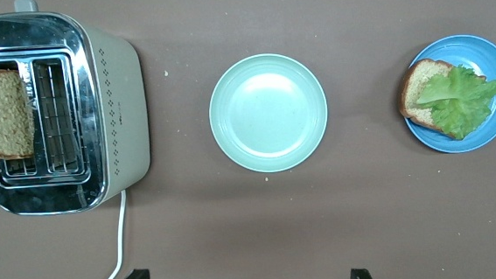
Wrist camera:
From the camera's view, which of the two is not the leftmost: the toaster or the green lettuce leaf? the green lettuce leaf
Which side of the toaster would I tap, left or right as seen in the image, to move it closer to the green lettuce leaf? left
